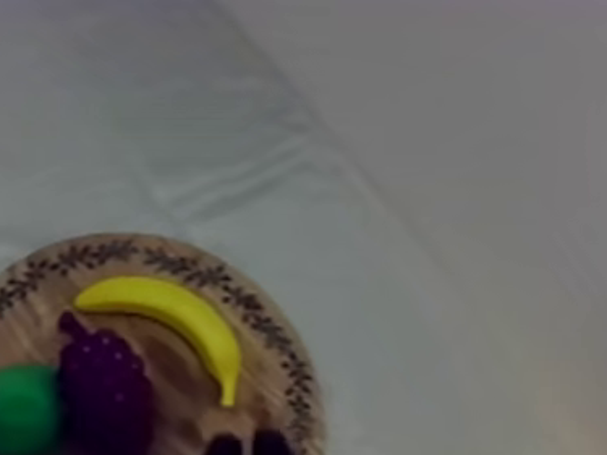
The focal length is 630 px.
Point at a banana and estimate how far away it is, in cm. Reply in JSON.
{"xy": [146, 297], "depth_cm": 47.7}
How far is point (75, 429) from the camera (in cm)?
43.2
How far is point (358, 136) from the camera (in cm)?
64.0
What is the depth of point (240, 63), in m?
0.649
